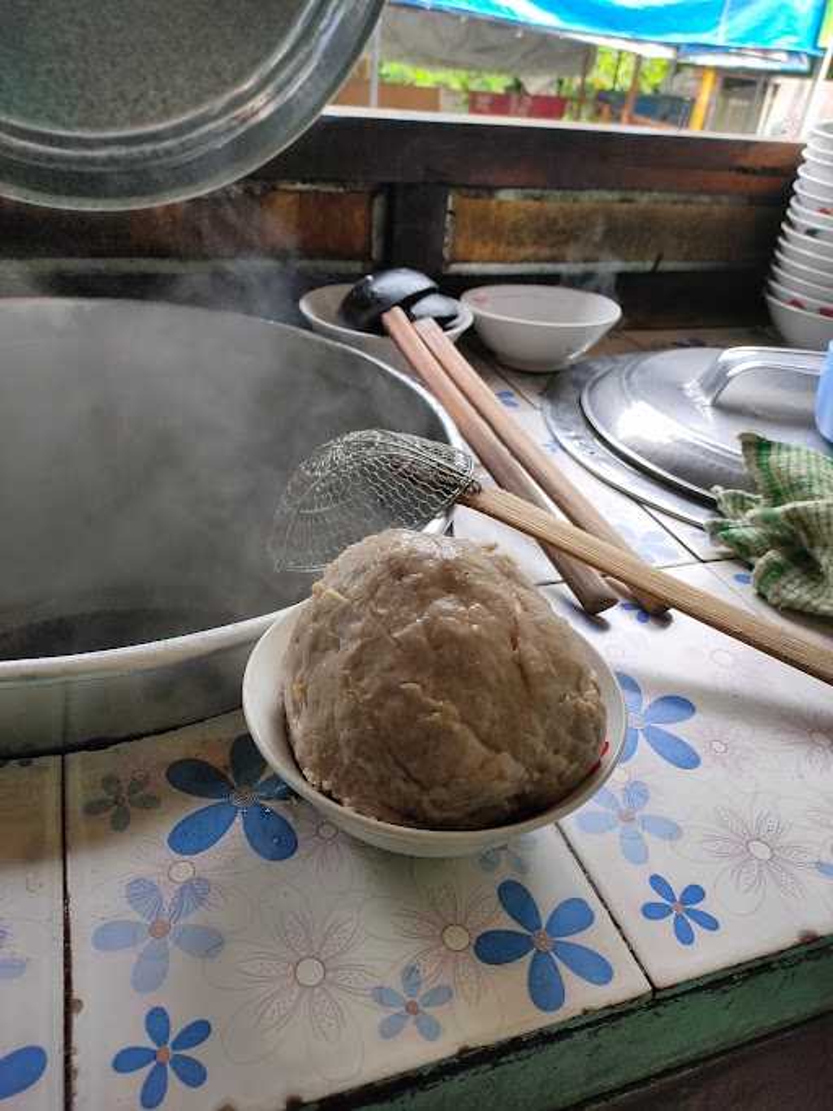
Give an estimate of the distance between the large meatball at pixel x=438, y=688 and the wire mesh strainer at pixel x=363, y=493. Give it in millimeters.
273
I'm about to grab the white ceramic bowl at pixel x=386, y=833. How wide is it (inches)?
5.6
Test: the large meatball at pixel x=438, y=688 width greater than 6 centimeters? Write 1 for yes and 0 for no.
1
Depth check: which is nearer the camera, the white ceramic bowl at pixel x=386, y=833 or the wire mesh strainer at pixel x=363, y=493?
white ceramic bowl
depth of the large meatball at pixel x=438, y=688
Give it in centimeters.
43.1
